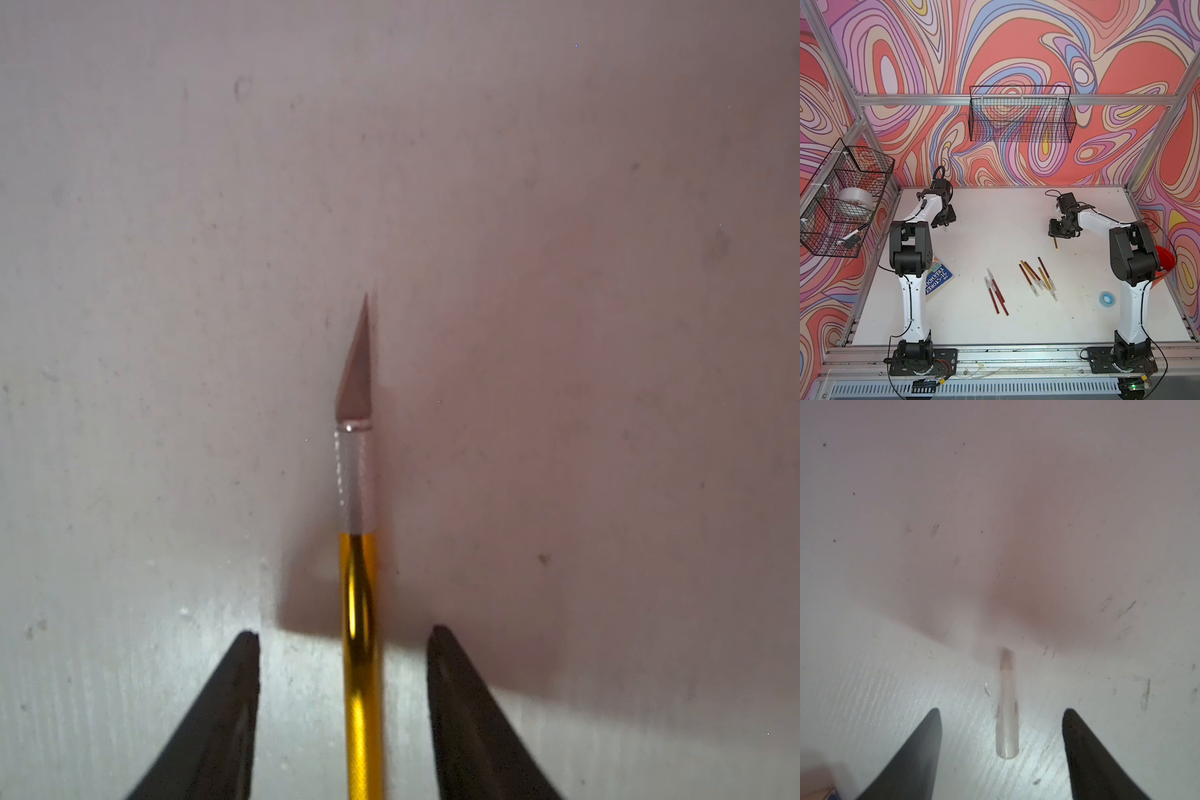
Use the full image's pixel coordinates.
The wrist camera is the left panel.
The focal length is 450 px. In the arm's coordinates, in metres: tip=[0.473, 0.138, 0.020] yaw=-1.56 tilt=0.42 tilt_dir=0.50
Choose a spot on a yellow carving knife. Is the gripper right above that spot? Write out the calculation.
Yellow carving knife: pixel (358, 553)
Spot straight below the gripper: (352, 646)
Gap right in the image ≈ 0.002 m
Gap up in the image ≈ 0.019 m
Image right, in the arm's axes = (cos(yaw), sin(yaw)) = (cos(-1.56), sin(-1.56)) = (0.011, -1.000)
Image up, in the arm's axes = (-sin(yaw), cos(yaw)) = (1.000, 0.011)
Move = gap right × image right + gap up × image up = 0.002 × (0.011, -1.000) + 0.019 × (1.000, 0.011) = (0.019, -0.002) m
Goal = tip + move = (0.473, 0.138) + (0.019, -0.002) = (0.492, 0.136) m
Length of the move = √(0.019² + (-0.002)²) = 0.019 m
Lined up (within 0.02 m)? 0.019 < 0.02, so yes
